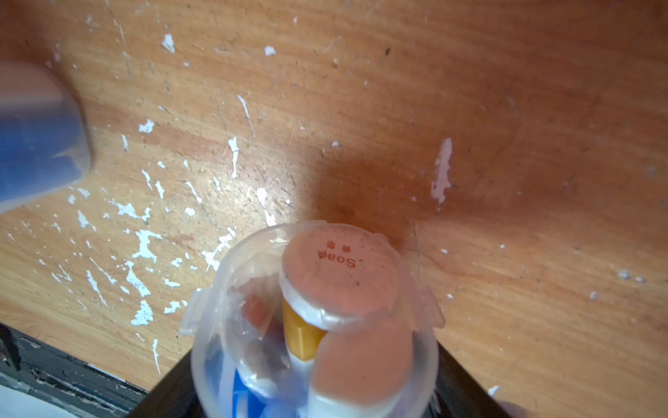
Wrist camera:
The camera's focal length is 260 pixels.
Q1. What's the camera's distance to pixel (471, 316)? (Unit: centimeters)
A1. Around 14.7 centimeters.

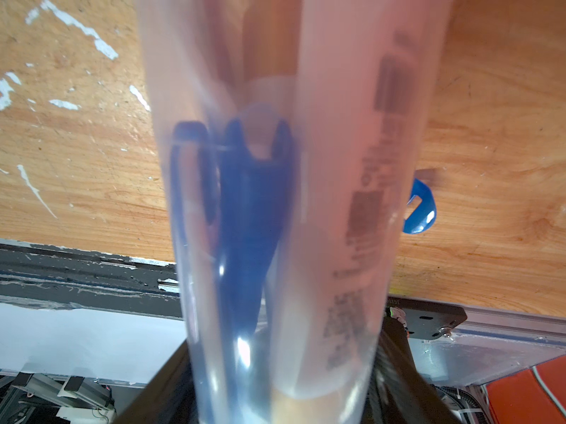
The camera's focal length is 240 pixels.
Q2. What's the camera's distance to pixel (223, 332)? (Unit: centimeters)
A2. Around 13.3 centimeters.

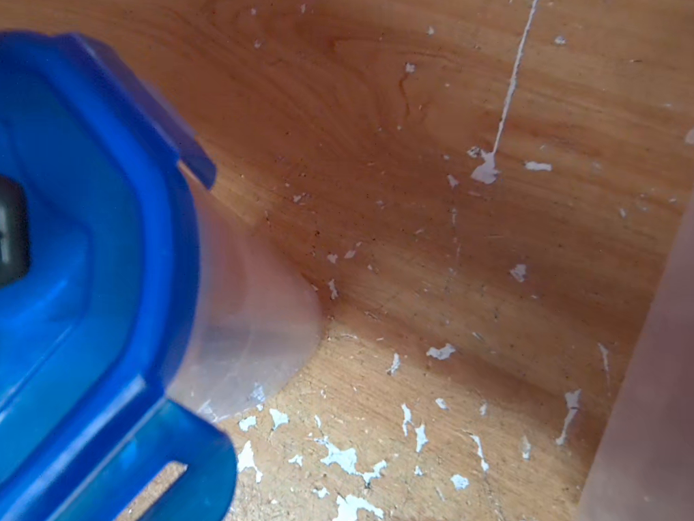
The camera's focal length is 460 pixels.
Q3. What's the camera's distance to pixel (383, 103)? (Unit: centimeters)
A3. Around 22.5 centimeters.

